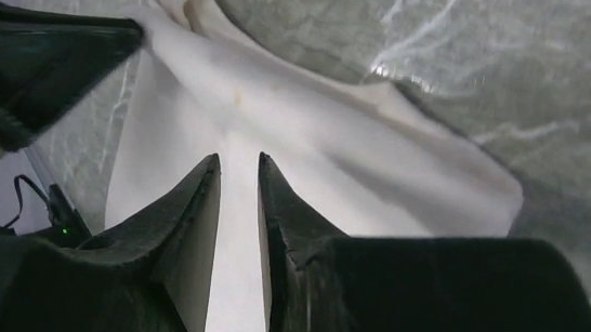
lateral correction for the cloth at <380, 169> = right
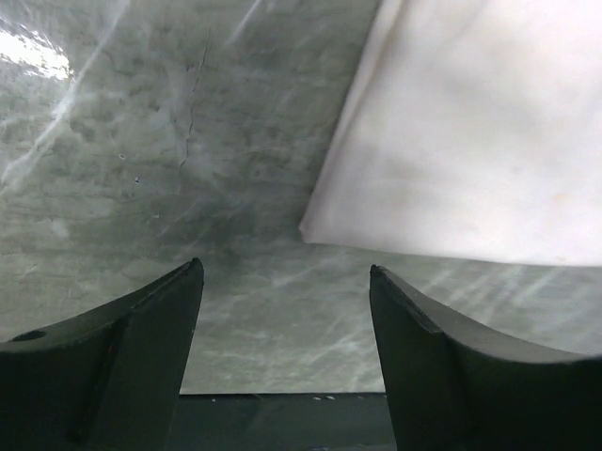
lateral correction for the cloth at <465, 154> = right
